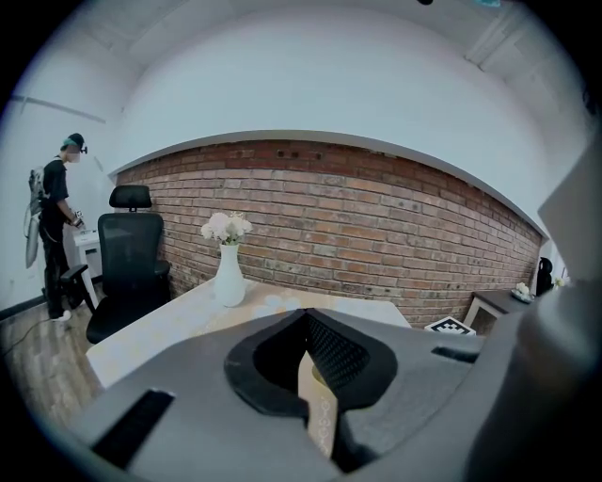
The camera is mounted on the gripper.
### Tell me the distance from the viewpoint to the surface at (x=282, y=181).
The surface at (x=282, y=181) sits about 69.9 cm away.

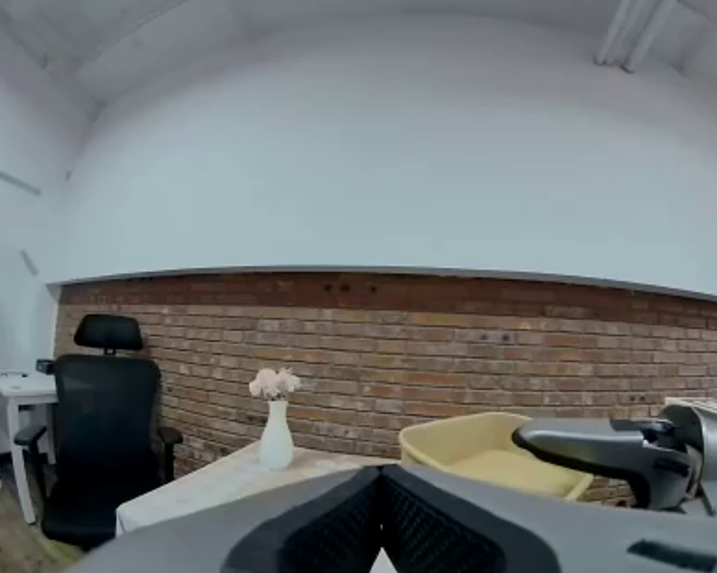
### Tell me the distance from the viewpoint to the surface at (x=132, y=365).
The surface at (x=132, y=365) sits about 121.1 cm away.

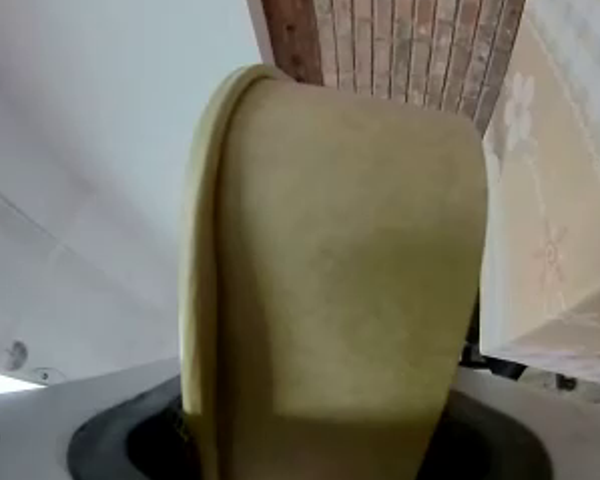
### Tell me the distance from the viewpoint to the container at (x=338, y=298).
The container at (x=338, y=298) sits about 6.6 cm away.

